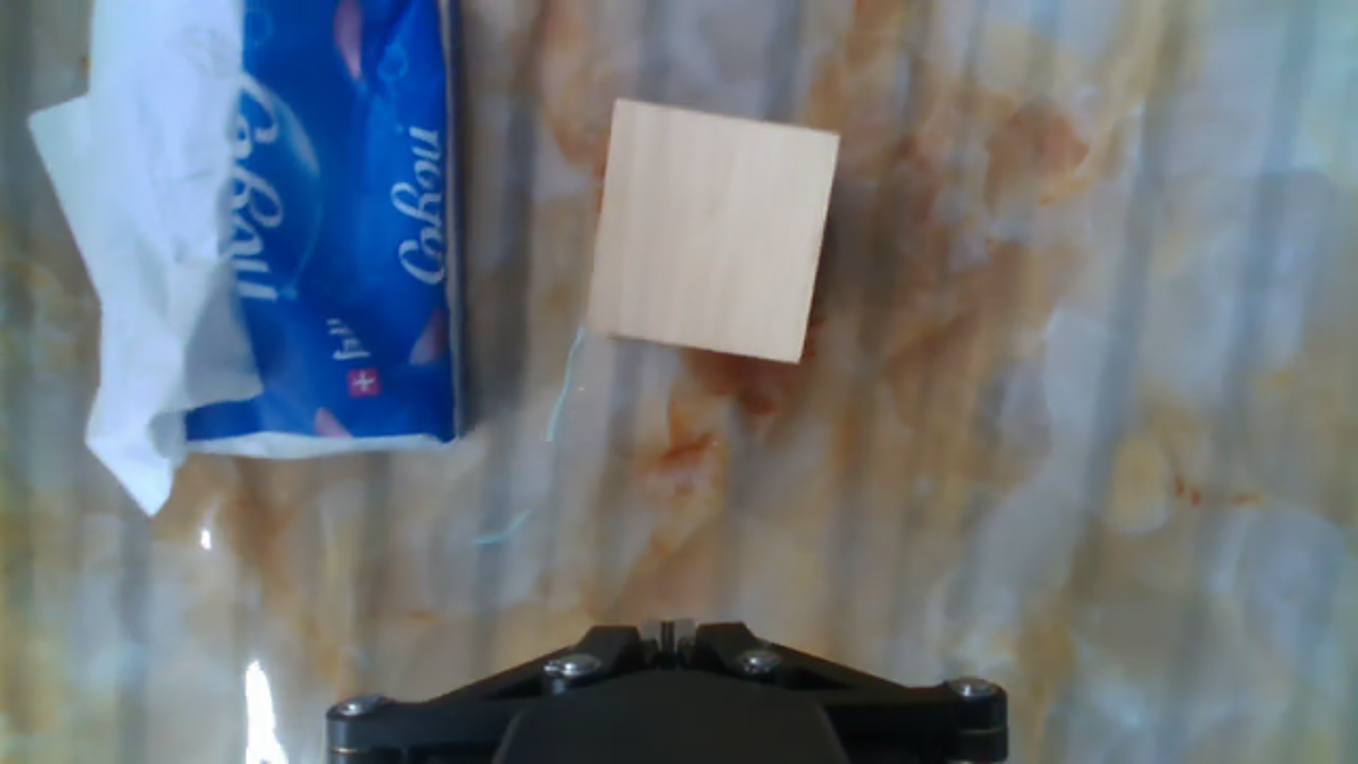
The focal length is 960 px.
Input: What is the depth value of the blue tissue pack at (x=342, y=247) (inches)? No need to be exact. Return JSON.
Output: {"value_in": 11}
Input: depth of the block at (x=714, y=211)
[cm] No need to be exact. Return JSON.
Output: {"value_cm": 25}
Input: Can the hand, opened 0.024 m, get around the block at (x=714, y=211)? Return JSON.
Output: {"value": false}
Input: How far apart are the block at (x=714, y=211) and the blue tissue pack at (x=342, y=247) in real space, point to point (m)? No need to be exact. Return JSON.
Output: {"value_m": 0.11}
